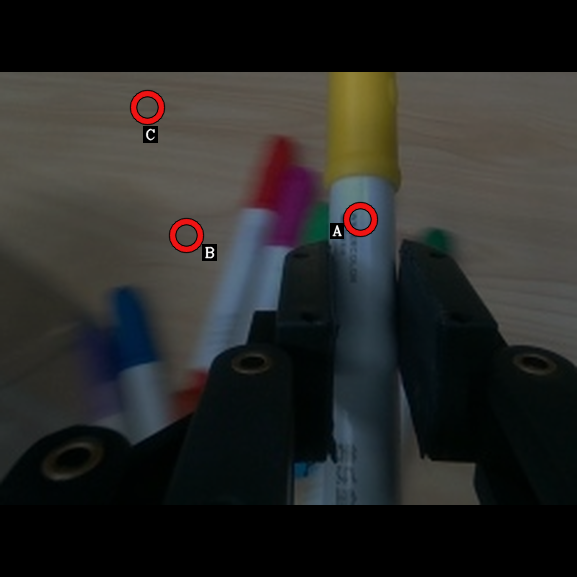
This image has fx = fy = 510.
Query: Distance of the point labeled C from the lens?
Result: Roughly 32.4 centimetres.
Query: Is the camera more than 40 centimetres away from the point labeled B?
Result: Nope.
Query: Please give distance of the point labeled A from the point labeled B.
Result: Roughly 18.6 centimetres.
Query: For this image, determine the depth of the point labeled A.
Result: Roughly 10.4 centimetres.
